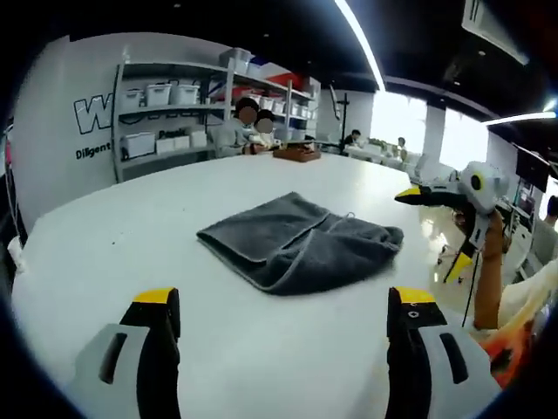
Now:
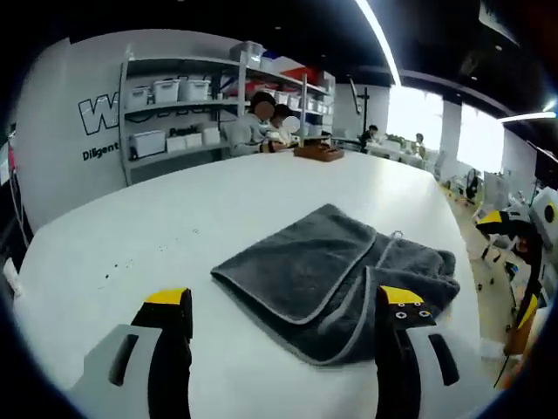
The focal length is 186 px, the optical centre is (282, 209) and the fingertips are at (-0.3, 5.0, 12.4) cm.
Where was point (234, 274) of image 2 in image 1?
[213, 233]
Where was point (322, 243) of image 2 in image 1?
[282, 217]
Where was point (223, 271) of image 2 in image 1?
[206, 231]
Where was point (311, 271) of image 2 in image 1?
[270, 234]
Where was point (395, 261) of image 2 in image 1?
[341, 230]
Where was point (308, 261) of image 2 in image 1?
[268, 228]
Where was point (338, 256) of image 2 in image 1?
[293, 225]
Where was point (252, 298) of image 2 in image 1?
[226, 247]
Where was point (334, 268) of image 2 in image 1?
[288, 232]
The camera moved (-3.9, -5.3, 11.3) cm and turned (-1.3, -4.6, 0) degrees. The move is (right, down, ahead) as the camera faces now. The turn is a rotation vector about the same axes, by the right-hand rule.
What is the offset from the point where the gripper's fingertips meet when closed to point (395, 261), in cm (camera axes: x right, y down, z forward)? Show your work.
In image 1: (341, 230)
Lens distortion: too large to triangulate
Estimated depth ~ 28.6 cm
Right of the camera ~ 20.7 cm
Down from the camera ~ 9.5 cm
Offset = (right, down, depth) - fingertips = (20.7, 9.5, 28.6) - (-0.3, 5.0, 12.4) = (21.0, 4.5, 16.2) cm
Would closing now pinch that exact spot? no
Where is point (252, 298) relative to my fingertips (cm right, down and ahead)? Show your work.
In image 1: (226, 247)
Lens distortion: too large to triangulate
Estimated depth ~ 22.4 cm
Right of the camera ~ -4.0 cm
Down from the camera ~ 11.7 cm
Offset = (right, down, depth) - fingertips = (-4.0, 11.7, 22.4) - (-0.3, 5.0, 12.4) = (-3.7, 6.7, 10.0) cm
Would closing now pinch that exact spot? no
